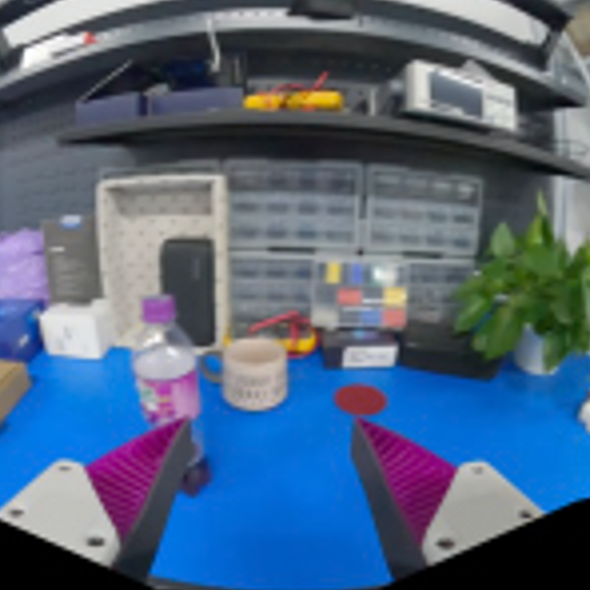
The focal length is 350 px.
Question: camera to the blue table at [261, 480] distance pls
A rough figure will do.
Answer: about 38 centimeters

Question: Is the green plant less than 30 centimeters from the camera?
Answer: no

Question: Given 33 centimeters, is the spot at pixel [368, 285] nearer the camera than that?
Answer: no

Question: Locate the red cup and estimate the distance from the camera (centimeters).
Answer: not found

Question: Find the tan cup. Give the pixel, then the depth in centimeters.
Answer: [253, 372], 48 centimeters

